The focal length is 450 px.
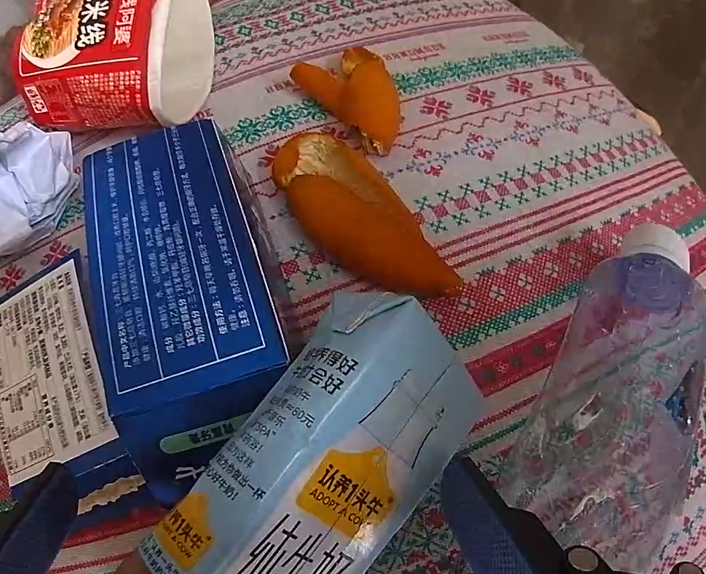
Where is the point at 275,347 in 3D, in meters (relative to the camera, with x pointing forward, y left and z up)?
(0.122, 0.021, -0.017)

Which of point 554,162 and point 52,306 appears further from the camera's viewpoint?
point 554,162

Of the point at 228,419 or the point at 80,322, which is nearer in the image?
the point at 228,419

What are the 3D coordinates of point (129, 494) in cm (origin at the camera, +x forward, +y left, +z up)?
(12.9, 7.5, -7.1)

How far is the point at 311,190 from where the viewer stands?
0.17 metres

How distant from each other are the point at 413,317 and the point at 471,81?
17.9 cm

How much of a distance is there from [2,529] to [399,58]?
272mm

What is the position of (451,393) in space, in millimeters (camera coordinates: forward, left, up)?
(121, -28, -29)

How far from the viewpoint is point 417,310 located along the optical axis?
11.2 cm

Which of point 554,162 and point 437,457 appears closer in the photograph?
point 437,457

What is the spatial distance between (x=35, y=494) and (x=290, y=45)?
0.26m

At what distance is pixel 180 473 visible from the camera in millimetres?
122

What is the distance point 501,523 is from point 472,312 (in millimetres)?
97

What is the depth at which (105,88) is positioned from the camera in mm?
161

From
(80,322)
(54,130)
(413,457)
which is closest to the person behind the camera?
(413,457)

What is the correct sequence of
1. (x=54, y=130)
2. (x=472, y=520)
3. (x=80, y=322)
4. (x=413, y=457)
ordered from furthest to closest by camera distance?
(x=54, y=130) → (x=80, y=322) → (x=413, y=457) → (x=472, y=520)

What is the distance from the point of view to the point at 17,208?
0.523ft

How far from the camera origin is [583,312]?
0.14m

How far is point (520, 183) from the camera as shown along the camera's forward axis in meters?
0.20

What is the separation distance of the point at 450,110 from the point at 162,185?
0.15 meters

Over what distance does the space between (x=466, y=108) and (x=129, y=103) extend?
0.16 m

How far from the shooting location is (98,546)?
0.408 feet

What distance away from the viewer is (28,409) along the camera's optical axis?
0.424 feet
